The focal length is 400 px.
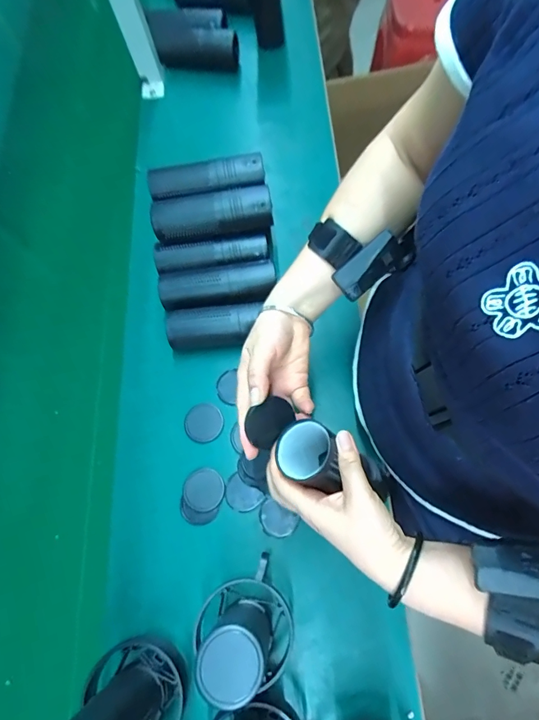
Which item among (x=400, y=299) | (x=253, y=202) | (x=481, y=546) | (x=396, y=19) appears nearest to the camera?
(x=481, y=546)

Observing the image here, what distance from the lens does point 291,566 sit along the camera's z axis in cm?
47.9

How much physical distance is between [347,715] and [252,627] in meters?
0.151

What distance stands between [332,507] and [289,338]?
16.4 centimetres

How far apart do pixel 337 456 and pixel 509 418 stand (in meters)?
0.171

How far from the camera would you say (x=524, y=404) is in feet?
0.582

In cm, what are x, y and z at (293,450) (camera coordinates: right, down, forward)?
(2.3, 8.4, 36.6)

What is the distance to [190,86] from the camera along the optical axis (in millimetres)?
814

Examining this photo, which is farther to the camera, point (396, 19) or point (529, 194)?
point (396, 19)

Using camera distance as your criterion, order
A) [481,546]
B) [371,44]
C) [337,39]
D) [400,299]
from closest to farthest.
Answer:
[481,546], [400,299], [337,39], [371,44]

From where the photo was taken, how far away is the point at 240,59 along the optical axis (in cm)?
81.7

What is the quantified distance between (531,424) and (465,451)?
0.126 m

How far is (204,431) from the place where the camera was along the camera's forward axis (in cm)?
54.0

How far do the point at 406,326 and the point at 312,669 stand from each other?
390 millimetres

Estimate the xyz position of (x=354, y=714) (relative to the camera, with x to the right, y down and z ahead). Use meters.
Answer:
(0.091, 0.376, 0.416)

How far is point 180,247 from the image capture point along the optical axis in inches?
23.17

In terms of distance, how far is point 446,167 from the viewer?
212 mm

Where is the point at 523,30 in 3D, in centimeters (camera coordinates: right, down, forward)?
(12.0, -15.5, 18.2)

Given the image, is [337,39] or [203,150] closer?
[203,150]

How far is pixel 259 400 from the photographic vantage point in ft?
1.201

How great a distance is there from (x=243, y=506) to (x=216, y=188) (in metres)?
0.435

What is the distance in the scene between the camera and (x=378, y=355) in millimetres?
399

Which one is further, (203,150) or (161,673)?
(203,150)
